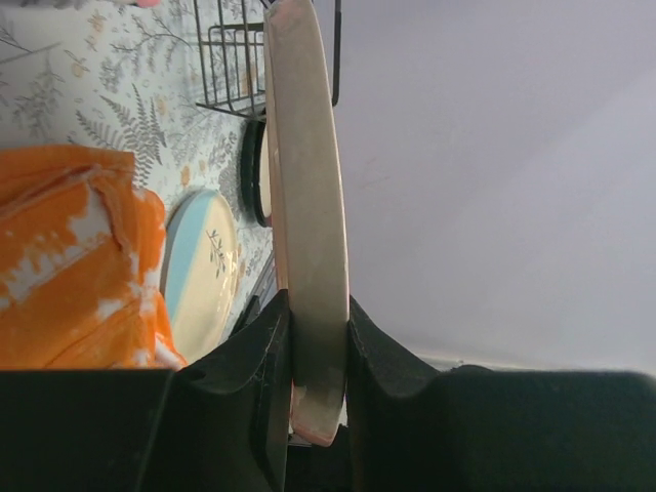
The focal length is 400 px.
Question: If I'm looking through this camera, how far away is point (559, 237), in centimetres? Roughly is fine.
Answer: ~80 centimetres

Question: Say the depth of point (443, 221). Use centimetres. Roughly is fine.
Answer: ~82 centimetres

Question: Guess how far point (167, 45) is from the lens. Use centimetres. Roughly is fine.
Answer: ~37 centimetres

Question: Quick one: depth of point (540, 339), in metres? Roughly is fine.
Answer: ~0.93 metres

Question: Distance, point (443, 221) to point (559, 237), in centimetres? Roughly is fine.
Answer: ~23 centimetres

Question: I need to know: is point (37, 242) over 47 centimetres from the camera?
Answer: Nope

